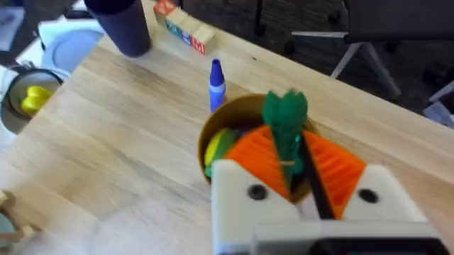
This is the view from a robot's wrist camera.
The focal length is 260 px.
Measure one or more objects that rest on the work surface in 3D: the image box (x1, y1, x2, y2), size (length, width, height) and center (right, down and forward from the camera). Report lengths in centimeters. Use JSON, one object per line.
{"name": "wooden letter block", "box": [191, 25, 216, 55], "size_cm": [3.6, 3.1, 3.1], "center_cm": [-3.7, -14.3, 43.4]}
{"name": "wooden letter block", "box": [179, 16, 202, 45], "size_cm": [3.6, 2.8, 2.9], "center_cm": [-6.2, -16.2, 44.1]}
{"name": "wooden letter block", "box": [165, 9, 188, 38], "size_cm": [3.6, 3.0, 2.8], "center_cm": [-8.4, -17.8, 44.8]}

